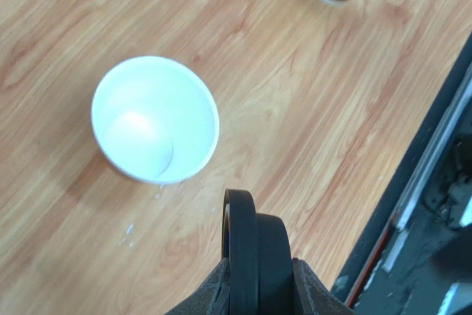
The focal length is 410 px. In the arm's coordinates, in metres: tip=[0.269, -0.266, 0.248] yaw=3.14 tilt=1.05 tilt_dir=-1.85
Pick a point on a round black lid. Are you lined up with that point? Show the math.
Round black lid: pixel (257, 270)
Where the gripper would land, going straight down: (149, 263)
Error right in the image ≈ -0.013 m, after correcting for the viewing angle (in raw pixels, the point is right of the landing spot)
Error up in the image ≈ 0.000 m
Image right, in the arm's axes = (cos(yaw), sin(yaw)) = (cos(3.14), sin(3.14)) = (-1.000, 0.002)
Image up, in the arm's axes = (-sin(yaw), cos(yaw)) = (-0.002, -1.000)
Move = error right × image right + error up × image up = -0.013 × (-1.000, 0.002) + 0.000 × (-0.002, -1.000) = (0.013, 0.000) m
New position = tip + move = (0.269, -0.266) + (0.013, 0.000) = (0.282, -0.266) m
Length of the move = √(0.013² + 0.000²) = 0.013 m
Lined up (within 0.02 m)? 0.013 < 0.02, so yes
